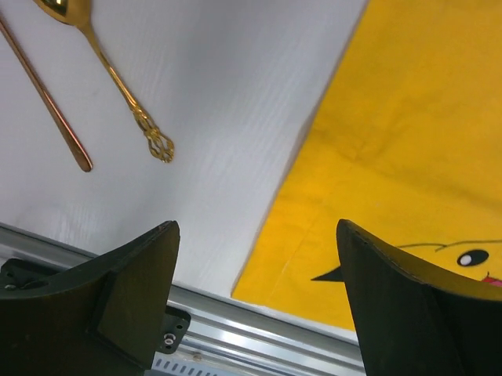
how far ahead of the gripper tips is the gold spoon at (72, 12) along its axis 5.3 inches
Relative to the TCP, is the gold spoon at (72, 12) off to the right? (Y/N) N
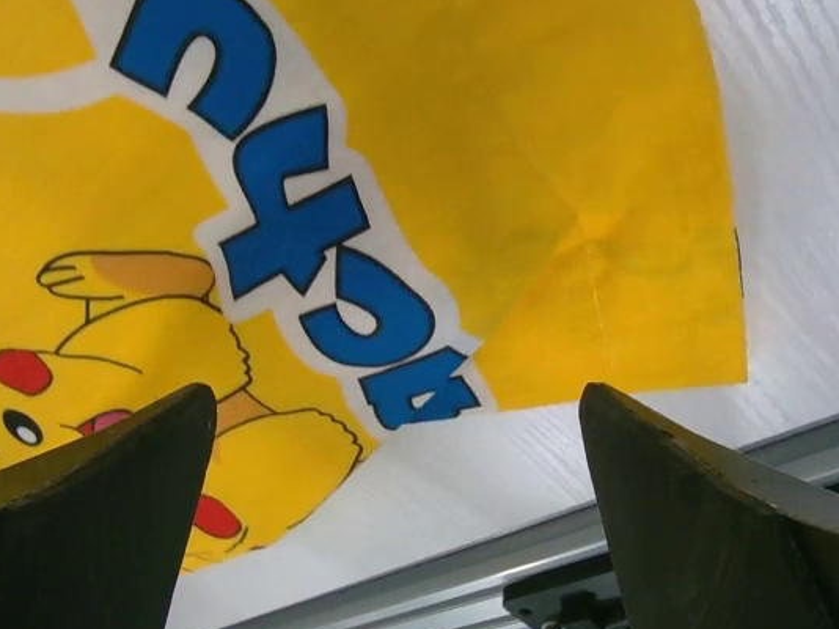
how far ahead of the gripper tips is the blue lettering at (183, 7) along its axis 3.6 inches
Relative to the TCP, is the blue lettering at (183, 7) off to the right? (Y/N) N
